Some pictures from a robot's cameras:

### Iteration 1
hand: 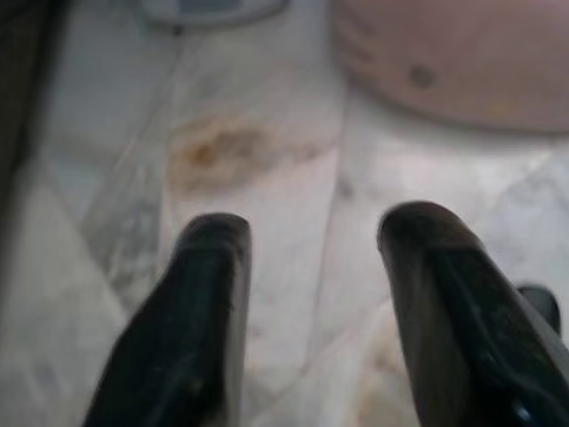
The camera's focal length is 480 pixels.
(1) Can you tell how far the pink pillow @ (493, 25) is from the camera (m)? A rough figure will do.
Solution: Around 0.46m.
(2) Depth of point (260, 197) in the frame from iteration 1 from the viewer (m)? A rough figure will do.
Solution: Around 0.68m.
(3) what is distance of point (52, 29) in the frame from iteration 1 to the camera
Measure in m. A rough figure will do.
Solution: Around 0.82m.

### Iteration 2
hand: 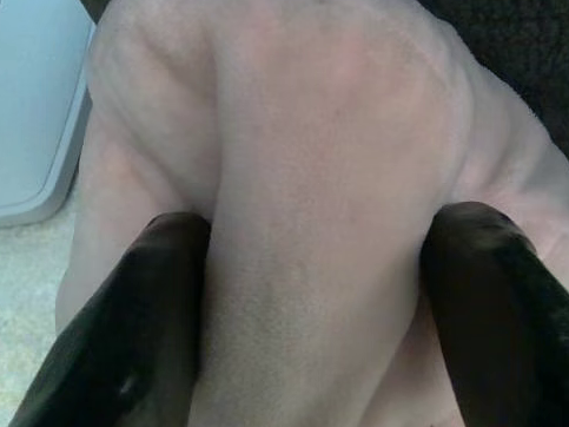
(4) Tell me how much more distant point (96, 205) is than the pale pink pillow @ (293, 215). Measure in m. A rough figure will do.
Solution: Around 0.04m.
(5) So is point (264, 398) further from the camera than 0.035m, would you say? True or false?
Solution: True.
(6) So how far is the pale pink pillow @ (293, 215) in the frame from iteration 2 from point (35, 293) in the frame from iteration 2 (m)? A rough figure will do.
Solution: Around 0.34m.
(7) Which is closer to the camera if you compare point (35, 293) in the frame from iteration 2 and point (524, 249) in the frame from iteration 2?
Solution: Point (524, 249) in the frame from iteration 2.
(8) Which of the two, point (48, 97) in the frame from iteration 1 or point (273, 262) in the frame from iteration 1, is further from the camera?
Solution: Point (48, 97) in the frame from iteration 1.
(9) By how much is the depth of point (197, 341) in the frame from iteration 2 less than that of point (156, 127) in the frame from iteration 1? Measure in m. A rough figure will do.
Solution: 0.68m.
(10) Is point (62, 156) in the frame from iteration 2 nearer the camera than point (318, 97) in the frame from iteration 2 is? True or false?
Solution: False.
